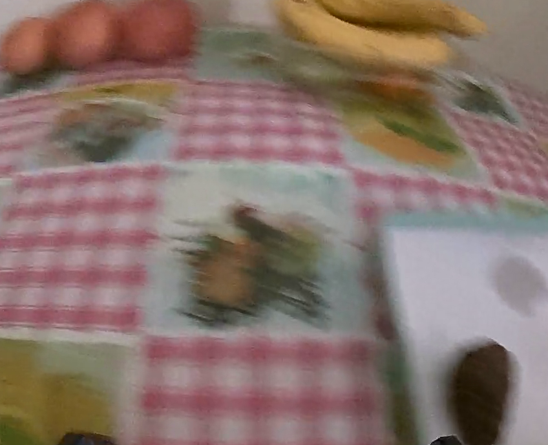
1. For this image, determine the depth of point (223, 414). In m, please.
The depth is 0.174 meters.
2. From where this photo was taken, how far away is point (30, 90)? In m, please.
Close to 0.344 meters.
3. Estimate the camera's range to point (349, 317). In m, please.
Roughly 0.213 meters from the viewpoint.
